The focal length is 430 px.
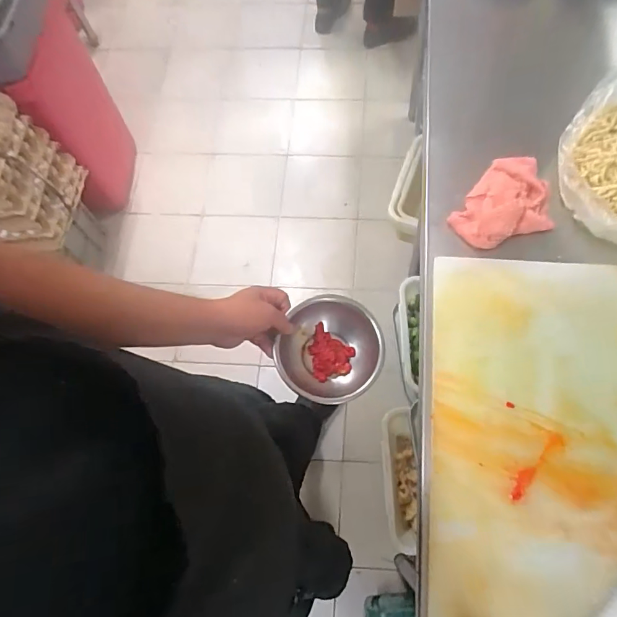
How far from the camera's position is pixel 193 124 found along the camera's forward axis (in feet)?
6.755

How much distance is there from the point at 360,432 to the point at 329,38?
6.227 ft

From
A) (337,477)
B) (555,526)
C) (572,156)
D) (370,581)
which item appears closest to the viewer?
(555,526)

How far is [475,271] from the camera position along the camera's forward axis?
604 mm

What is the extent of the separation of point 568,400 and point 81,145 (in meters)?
1.935

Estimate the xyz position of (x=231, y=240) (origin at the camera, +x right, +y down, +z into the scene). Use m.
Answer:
(-0.305, -0.268, 1.858)

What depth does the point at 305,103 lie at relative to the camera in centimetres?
208.9

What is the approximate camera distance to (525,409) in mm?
519

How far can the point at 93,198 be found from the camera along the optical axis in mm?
1883

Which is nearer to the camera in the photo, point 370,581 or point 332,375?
point 332,375

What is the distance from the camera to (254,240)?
1.835m

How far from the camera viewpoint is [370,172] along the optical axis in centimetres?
187.4

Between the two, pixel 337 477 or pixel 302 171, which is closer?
pixel 337 477

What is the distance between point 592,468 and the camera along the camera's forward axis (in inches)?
18.72

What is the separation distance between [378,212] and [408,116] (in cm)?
51.5

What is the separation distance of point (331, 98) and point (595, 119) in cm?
161.1

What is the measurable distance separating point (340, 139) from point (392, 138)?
0.225 meters

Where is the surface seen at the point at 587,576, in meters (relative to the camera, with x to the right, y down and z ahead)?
(0.307, 0.294, 0.422)

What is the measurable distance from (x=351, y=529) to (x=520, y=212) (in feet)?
3.454

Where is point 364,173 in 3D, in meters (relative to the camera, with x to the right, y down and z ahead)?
(0.244, -0.549, 1.879)

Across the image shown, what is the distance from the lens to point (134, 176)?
75.80 inches

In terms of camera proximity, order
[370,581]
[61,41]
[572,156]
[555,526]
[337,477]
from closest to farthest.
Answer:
[555,526]
[572,156]
[370,581]
[337,477]
[61,41]

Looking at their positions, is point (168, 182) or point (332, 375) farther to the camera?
point (168, 182)
